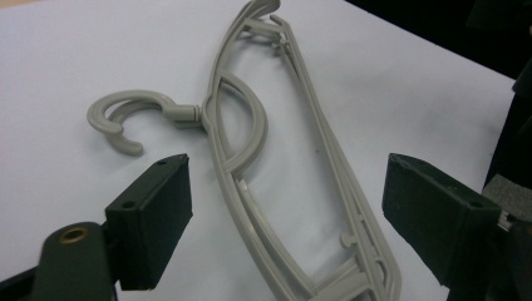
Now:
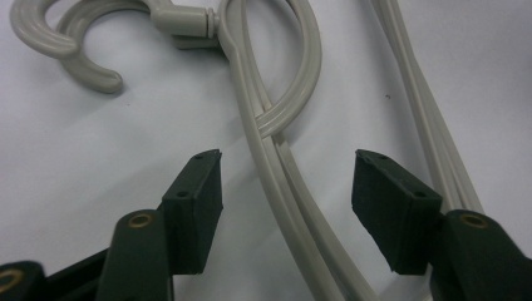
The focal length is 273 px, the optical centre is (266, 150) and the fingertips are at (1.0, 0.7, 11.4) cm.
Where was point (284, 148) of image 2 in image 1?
[242, 183]
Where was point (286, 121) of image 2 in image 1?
[242, 163]
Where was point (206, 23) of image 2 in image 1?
[194, 113]
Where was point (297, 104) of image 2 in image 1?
[250, 151]
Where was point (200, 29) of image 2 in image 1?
[190, 116]
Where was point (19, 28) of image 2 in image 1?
[91, 119]
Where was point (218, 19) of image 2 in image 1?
[201, 110]
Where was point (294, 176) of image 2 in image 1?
[248, 199]
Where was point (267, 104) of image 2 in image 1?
[231, 157]
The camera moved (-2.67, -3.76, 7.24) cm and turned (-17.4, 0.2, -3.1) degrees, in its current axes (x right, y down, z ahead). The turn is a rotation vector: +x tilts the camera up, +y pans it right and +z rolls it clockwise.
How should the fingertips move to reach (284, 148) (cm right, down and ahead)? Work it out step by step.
In image 1: (242, 183)
Lens distortion: small
With the camera's turn undone = (242, 183) rotated by (17.4, -0.2, 3.1) degrees = (241, 98)
Disparity in y = 98 - 148 = -50 px
Pixels from centre = 98 - 150 = -52 px
Depth = (focal length · move down - pixels from centre · move ahead) / disparity = (273 · (-3.76) - (-52) · 7.24) / (-50) = (-1026.48 - (-376.48)) / (-50) = -650 / (-50) = 13.0 cm
Right of the camera = (x - centre x) · depth / focal length = (284 - 266) · 13.0 / 273 = 0.9 cm
Down from the camera = (y - centre y) · depth / focal length = (148 - 150) · 13.0 / 273 = -0.1 cm
From the fingertips = (right, down, depth) - fingertips = (0.9, -0.1, 13.0) - (1.0, 0.7, 11.4) = (-0.1, -0.8, 1.6) cm
Is that point where the fingertips would close? no
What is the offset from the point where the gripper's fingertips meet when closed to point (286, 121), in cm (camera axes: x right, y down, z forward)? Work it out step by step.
In image 1: (242, 163)
Lens distortion: small
With the camera's turn undone = (242, 163) rotated by (17.4, -0.2, 3.1) degrees = (242, 77)
Disparity in x = 242 - 286 = -44 px
Pixels from centre = 242 - 266 = -24 px
Depth = (focal length · move right - pixels from centre · move ahead) / disparity = (273 · (-2.67) - (-24) · 7.24) / (-44) = (-728.91 - (-173.76)) / (-44) = -555.15 / (-44) = 12.6 cm
Right of the camera = (x - centre x) · depth / focal length = (286 - 266) · 12.6 / 273 = 0.9 cm
Down from the camera = (y - centre y) · depth / focal length = (121 - 150) · 12.6 / 273 = -1.3 cm
From the fingertips = (right, down, depth) - fingertips = (0.9, -1.3, 12.6) - (1.0, 0.7, 11.4) = (-0.1, -2.0, 1.2) cm
Is that point where the fingertips would close? no
